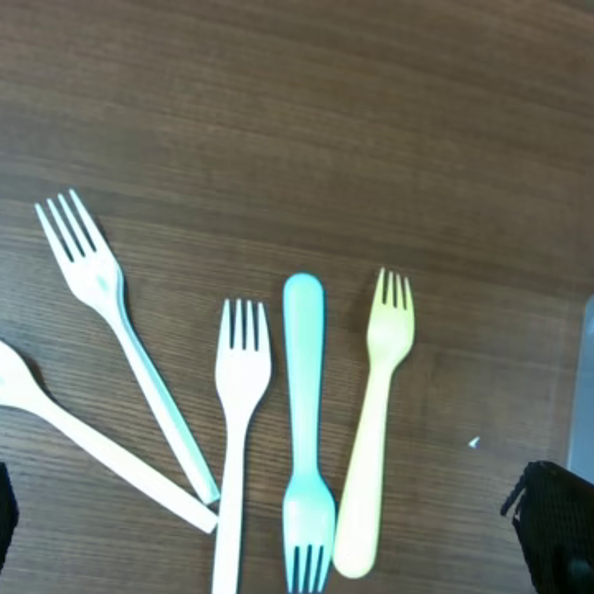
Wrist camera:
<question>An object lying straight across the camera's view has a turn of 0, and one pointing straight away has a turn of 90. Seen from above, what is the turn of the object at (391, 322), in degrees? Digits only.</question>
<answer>80</answer>
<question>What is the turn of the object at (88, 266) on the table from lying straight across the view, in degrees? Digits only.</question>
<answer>60</answer>
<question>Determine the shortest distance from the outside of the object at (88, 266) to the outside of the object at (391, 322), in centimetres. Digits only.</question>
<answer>5.9</answer>
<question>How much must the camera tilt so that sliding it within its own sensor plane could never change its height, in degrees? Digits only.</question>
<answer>20</answer>
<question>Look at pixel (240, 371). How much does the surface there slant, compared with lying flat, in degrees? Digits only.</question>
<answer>11</answer>
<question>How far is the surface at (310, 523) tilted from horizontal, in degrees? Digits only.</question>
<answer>2</answer>
